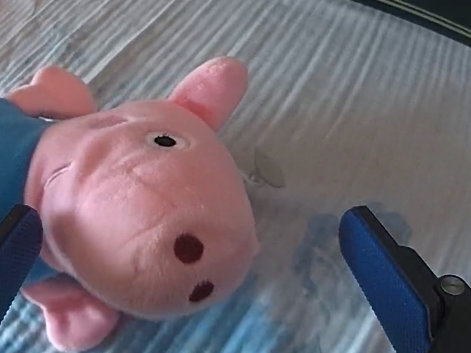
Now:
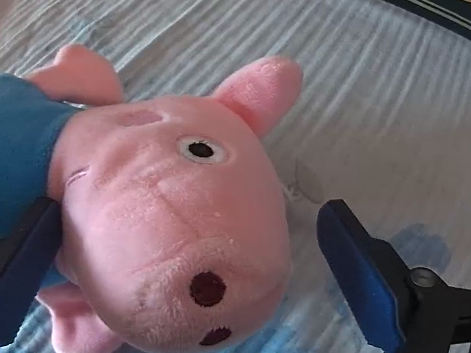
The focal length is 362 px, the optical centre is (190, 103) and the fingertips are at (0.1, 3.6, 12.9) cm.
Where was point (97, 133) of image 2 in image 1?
[73, 137]
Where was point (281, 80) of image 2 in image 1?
[228, 79]
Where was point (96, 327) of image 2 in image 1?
[87, 318]
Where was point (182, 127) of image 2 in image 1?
[147, 125]
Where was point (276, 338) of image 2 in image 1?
[250, 313]
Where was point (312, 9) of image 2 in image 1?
[270, 10]
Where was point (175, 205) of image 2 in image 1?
[151, 183]
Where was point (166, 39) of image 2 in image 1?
[135, 46]
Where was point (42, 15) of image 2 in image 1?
[21, 30]
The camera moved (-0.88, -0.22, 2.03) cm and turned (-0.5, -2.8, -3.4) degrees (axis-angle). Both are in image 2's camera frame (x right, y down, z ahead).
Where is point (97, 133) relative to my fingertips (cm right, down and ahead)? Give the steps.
In image 1: (73, 137)
Lens distortion: small
Corrected for the turn = (73, 137) rotated by (0.5, 2.8, 3.4) degrees = (91, 127)
Shift in x = 91 - 97 = -6 px, too small to triangulate
Estimated depth ≈ 11.0 cm
Right of the camera = (x - centre x) · depth / focal length = (97 - 190) · 11.0 / 362 = -2.8 cm
Down from the camera = (y - centre y) · depth / focal length = (133 - 103) · 11.0 / 362 = 0.9 cm
From the fingertips = (right, down, depth) - fingertips = (-2.8, 0.9, 11.0) - (0.1, 3.6, 12.9) = (-2.9, -2.7, -1.9) cm
Between the fingers? no
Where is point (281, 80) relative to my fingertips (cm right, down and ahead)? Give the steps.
In image 1: (228, 79)
Lens distortion: too large to triangulate
Estimated depth ≈ 13.9 cm
Right of the camera = (x - centre x) · depth / focal length = (281 - 190) · 13.9 / 362 = 3.5 cm
Down from the camera = (y - centre y) · depth / focal length = (80 - 103) · 13.9 / 362 = -0.9 cm
From the fingertips = (right, down, depth) - fingertips = (3.5, -0.9, 13.9) - (0.1, 3.6, 12.9) = (3.4, -4.5, 1.0) cm
Between the fingers? no
